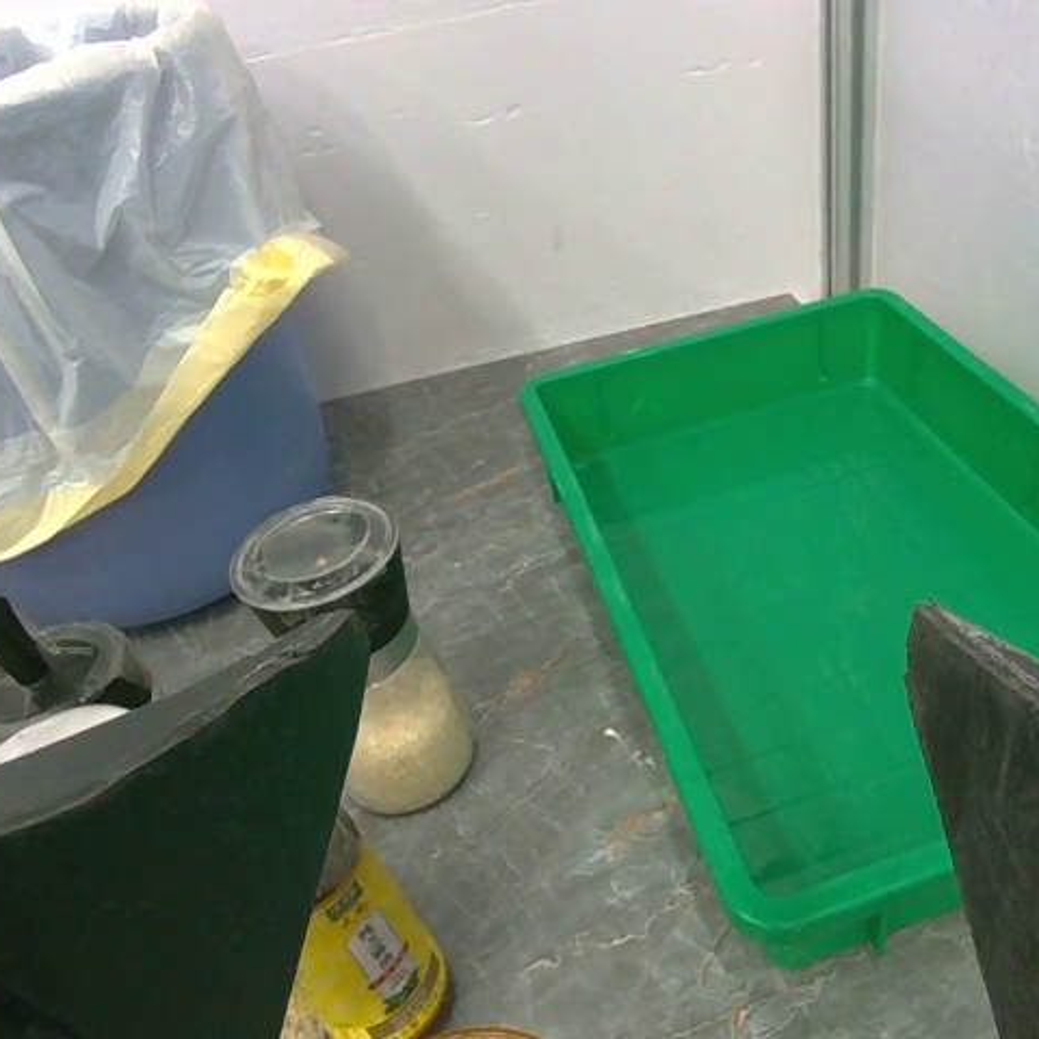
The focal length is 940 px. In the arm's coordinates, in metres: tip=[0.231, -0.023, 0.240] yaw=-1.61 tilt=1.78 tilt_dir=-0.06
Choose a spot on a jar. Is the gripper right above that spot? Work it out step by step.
Jar: pixel (317, 563)
Where the gripper would land: below the image
Error right in the image ≈ -0.131 m
Error up in the image ≈ 0.150 m
Image right, in the arm's axes = (cos(yaw), sin(yaw)) = (cos(-1.61), sin(-1.61)) = (-0.039, -0.999)
Image up, in the arm's axes = (-sin(yaw), cos(yaw)) = (0.999, -0.039)
Move = error right × image right + error up × image up = -0.131 × (-0.039, -0.999) + 0.150 × (0.999, -0.039) = (0.155, 0.125) m
Target = tip + move = (0.231, -0.023) + (0.155, 0.125) = (0.386, 0.102) m
Length of the move = √(0.155² + 0.125²) = 0.199 m
Lined up (within 0.02 m)? 0.199 ≥ 0.02, so no
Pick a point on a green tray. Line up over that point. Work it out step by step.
Green tray: pixel (814, 477)
Where the gripper would land: below the image
Error right in the image ≈ 0.074 m
Error up in the image ≈ 0.343 m
Image right, in the arm's axes = (cos(yaw), sin(yaw)) = (cos(-1.61), sin(-1.61)) = (-0.039, -0.999)
Image up, in the arm's axes = (-sin(yaw), cos(yaw)) = (0.999, -0.039)
Move = error right × image right + error up × image up = 0.074 × (-0.039, -0.999) + 0.343 × (0.999, -0.039) = (0.340, -0.087) m
Target = tip + move = (0.231, -0.023) + (0.340, -0.087) = (0.571, -0.110) m
Length of the move = √(0.340² + (-0.087)²) = 0.351 m
Lined up to begin with (within 0.02 m)? 0.351 ≥ 0.02, so no
